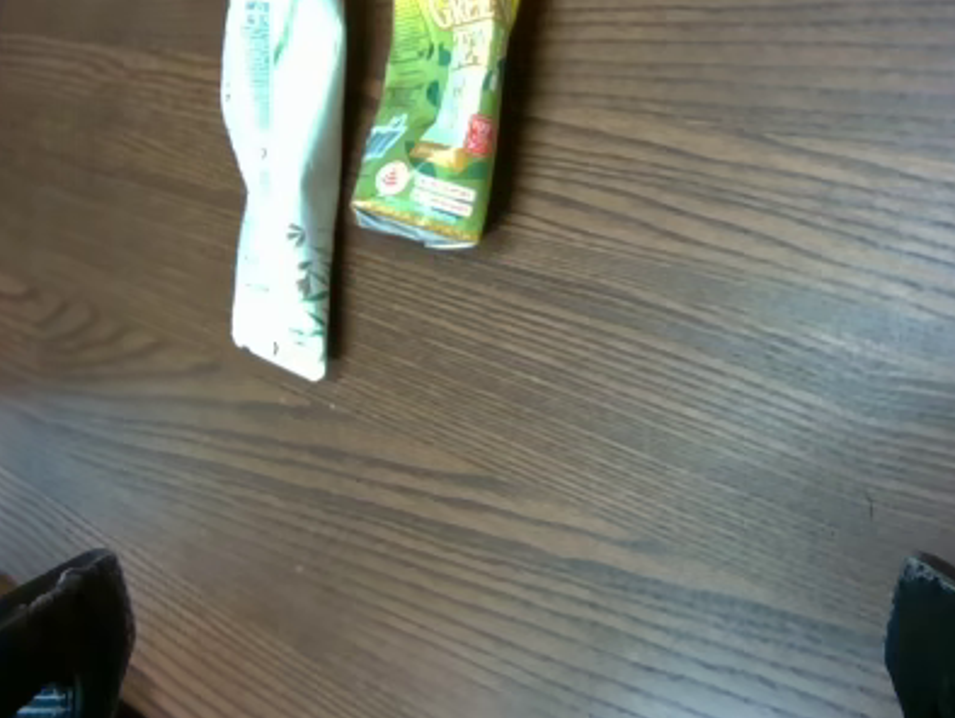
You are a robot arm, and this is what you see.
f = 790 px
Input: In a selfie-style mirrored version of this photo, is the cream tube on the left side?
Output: no
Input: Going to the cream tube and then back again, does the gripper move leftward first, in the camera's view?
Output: yes
